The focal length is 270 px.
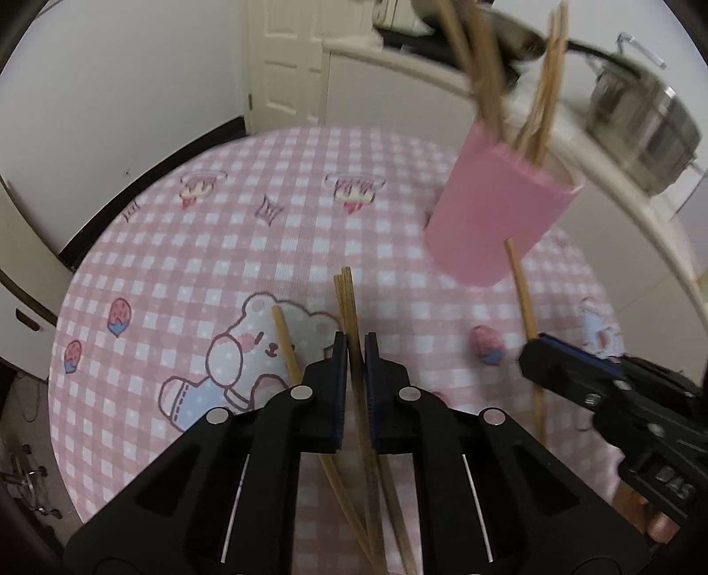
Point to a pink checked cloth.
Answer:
(221, 248)

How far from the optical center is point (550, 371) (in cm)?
8.4

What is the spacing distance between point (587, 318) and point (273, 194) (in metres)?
0.321

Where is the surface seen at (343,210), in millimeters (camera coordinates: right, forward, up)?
(-11, 222, 52)

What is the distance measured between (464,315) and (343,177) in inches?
6.35

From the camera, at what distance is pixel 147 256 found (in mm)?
177

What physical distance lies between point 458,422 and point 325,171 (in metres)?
0.235

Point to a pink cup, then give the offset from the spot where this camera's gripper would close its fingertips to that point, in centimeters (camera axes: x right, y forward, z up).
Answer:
(495, 208), offset (7.9, 0.8, 7.2)

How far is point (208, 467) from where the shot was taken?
0.045 m

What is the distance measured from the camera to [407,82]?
1.186 ft

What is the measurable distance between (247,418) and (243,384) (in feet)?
0.267

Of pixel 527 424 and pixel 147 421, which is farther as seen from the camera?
pixel 527 424

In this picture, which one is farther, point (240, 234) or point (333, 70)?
point (333, 70)

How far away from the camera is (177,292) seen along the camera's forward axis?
16.6 centimetres

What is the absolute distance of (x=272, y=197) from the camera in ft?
0.732

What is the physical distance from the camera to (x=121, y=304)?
15.2 cm

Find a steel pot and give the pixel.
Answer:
(641, 120)

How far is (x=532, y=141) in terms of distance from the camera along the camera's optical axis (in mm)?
145

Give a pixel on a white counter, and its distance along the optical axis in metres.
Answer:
(558, 133), 0.286 metres

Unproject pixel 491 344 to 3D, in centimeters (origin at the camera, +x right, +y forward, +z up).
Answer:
(9.6, 17.4, -5.0)

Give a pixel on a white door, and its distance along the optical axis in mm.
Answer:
(287,62), 956 mm

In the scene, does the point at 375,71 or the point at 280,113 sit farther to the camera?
the point at 280,113
